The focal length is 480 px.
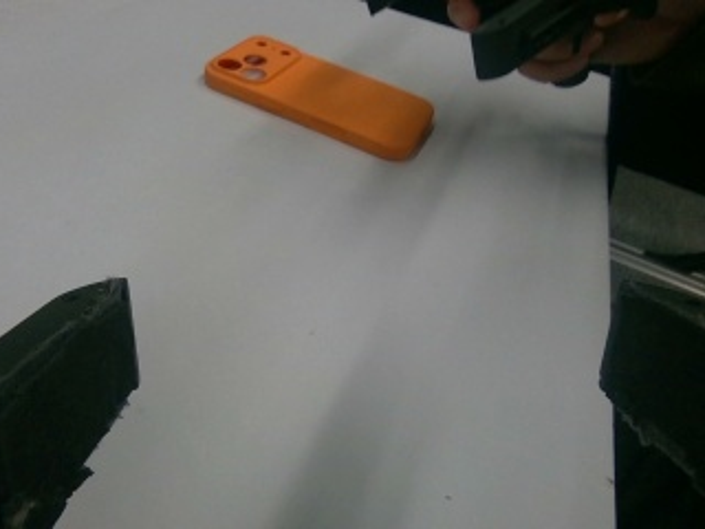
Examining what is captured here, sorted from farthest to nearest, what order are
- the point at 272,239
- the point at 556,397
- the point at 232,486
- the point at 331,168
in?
the point at 331,168 → the point at 272,239 → the point at 556,397 → the point at 232,486

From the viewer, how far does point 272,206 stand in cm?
25.5

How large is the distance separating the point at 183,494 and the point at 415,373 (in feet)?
0.332

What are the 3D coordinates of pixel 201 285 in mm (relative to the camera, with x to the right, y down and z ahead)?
(-68, 9, 210)

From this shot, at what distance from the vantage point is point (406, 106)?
33.6 centimetres

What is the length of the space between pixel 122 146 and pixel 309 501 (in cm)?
21.1

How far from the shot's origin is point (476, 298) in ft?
0.793

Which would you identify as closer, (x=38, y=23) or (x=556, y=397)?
(x=556, y=397)

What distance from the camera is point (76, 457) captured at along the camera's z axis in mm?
68

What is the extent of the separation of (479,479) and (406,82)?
30.1 cm

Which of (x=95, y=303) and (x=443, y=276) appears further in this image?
(x=443, y=276)

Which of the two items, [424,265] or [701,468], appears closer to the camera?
[701,468]

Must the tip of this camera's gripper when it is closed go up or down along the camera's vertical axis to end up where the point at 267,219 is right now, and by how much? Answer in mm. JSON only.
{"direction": "up", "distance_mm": 31}

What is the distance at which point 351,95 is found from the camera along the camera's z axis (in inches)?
13.05

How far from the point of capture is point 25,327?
0.222 ft

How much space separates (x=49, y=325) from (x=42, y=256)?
0.162m

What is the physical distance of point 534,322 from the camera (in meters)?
0.240

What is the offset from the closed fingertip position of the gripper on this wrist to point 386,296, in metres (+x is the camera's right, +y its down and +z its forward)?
(0.013, 0.008, 0.116)

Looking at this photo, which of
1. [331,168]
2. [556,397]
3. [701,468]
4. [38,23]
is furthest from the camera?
[38,23]

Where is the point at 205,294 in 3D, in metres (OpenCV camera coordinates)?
(-0.065, 0.013, 0.208)

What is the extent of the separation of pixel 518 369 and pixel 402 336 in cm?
5.4

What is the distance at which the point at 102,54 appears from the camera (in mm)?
321

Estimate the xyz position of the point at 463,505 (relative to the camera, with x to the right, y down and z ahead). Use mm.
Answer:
(40, 86, 173)

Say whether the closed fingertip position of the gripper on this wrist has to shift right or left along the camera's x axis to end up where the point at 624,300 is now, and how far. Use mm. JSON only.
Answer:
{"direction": "right", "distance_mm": 44}

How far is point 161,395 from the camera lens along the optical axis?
0.569 feet

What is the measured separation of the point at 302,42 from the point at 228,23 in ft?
0.211

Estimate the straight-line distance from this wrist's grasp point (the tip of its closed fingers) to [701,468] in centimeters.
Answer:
6.7
